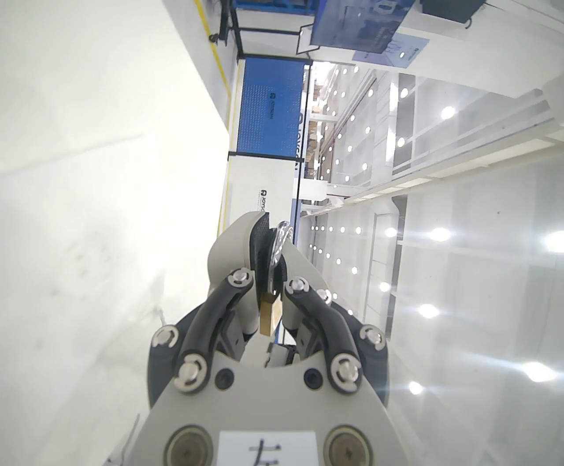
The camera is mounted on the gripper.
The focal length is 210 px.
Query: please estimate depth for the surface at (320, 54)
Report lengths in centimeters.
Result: It's 259.0cm away.
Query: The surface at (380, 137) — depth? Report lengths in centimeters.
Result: 726.6cm from the camera.
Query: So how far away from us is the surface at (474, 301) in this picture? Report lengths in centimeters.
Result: Roughly 453.0cm.
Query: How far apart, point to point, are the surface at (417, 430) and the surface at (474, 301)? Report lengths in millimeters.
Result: My estimate is 4217mm.
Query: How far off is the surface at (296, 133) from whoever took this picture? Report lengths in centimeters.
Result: The surface at (296, 133) sits about 290.2cm away.
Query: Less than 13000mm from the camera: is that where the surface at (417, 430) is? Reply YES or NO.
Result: YES
